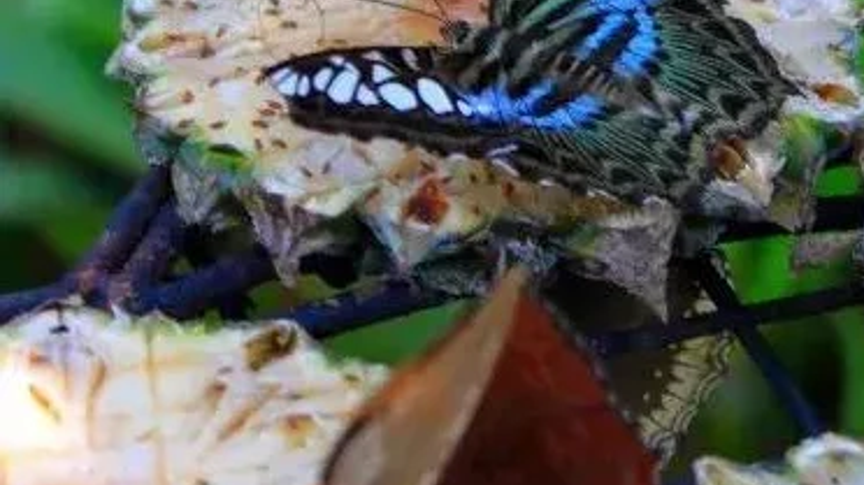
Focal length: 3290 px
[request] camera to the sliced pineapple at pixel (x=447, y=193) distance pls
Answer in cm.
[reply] 49.1 centimetres.
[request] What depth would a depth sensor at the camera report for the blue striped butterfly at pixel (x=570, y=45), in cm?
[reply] 48.5 centimetres.
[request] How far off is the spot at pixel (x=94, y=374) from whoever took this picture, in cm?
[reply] 46.2 centimetres.
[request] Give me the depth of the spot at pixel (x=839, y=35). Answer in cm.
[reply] 52.9 centimetres.
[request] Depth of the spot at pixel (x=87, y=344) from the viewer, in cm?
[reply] 46.6 centimetres.
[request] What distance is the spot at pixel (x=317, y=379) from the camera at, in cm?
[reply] 46.2 centimetres.
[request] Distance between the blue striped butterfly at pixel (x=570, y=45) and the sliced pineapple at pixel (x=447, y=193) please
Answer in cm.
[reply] 2.9 centimetres.
